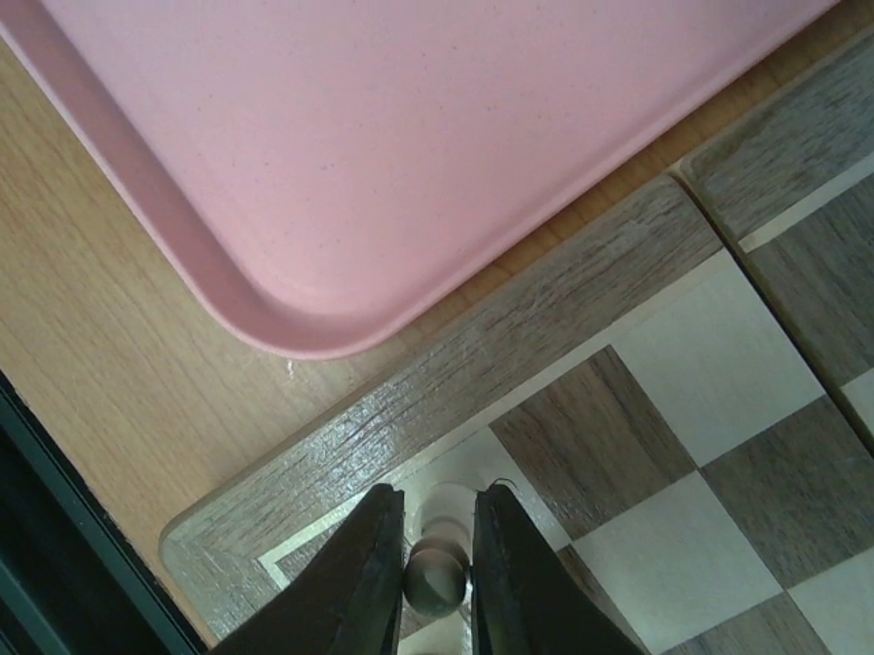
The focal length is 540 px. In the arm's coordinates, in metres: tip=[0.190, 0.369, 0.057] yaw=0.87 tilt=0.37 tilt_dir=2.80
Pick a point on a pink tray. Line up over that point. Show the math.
Pink tray: pixel (329, 160)
Spot straight below the gripper: (443, 516)
Gap right in the image ≈ -0.034 m
Gap up in the image ≈ 0.072 m
Image right, in the arm's axes = (cos(yaw), sin(yaw)) = (cos(0.87), sin(0.87)) = (0.645, 0.764)
Image up, in the arm's axes = (-sin(yaw), cos(yaw)) = (-0.764, 0.645)
Move = gap right · image right + gap up · image up = -0.034 · (0.645, 0.764) + 0.072 · (-0.764, 0.645) = (-0.077, 0.020) m
Goal = tip + move = (0.190, 0.369) + (-0.077, 0.020) = (0.113, 0.389) m
Length of the move = √((-0.077)² + 0.020²) = 0.080 m
Already lined up (within 0.02 m)? 0.080 ≥ 0.02, so no
